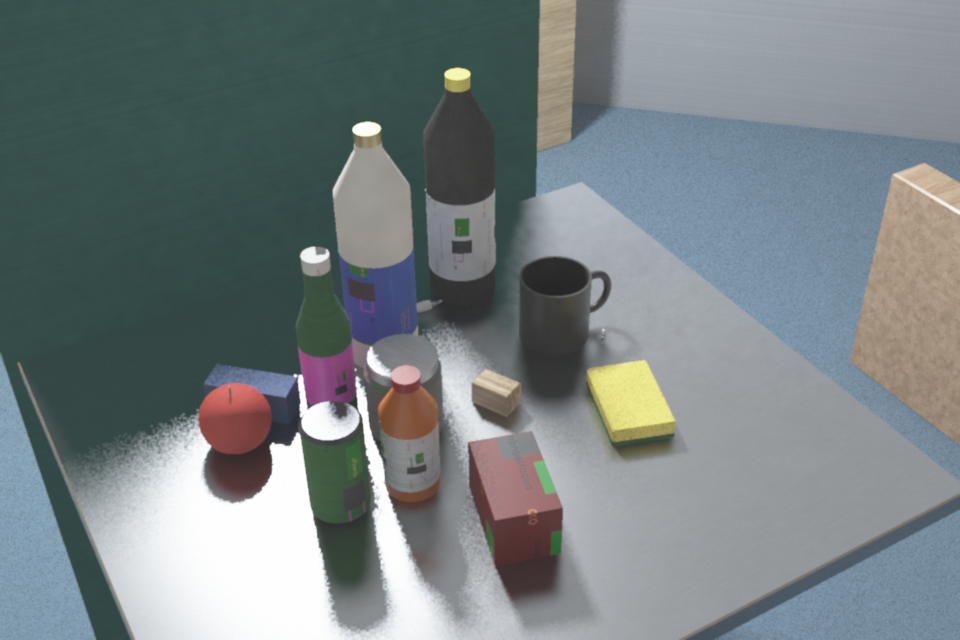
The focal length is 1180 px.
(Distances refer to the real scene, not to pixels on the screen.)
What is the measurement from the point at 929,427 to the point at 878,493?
1.49 metres

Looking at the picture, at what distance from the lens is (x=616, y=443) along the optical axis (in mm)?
1340

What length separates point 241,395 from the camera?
131.0 cm

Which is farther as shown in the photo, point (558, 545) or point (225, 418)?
point (225, 418)

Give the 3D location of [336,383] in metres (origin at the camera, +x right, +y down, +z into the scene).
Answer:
(-0.160, 0.071, 1.321)

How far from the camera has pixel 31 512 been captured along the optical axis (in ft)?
8.13

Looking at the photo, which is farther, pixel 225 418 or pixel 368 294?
pixel 368 294

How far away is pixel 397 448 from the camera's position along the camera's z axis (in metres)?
1.23

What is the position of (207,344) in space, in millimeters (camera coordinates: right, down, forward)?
(-346, 31, 1501)

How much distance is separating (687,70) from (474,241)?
8.035ft

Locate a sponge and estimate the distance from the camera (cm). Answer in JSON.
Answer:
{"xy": [630, 403], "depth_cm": 136.5}

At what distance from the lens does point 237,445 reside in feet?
4.28

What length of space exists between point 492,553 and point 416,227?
78.5 cm

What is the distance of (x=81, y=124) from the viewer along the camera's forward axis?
1.51 meters

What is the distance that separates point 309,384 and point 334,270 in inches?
13.04

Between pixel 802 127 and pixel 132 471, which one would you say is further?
pixel 802 127

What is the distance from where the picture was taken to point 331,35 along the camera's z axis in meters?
1.62

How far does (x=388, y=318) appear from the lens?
4.615 ft
